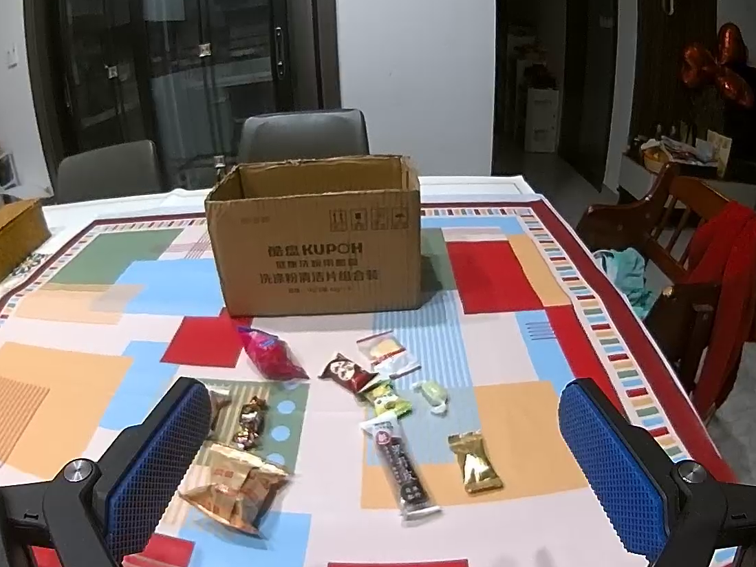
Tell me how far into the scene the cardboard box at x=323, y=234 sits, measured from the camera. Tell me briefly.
Close to 445mm.
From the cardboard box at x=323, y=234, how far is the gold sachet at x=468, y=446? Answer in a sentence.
My estimate is 255mm.
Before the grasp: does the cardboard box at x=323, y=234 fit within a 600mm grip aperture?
yes
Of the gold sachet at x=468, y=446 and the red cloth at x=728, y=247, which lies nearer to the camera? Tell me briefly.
Looks like the gold sachet.
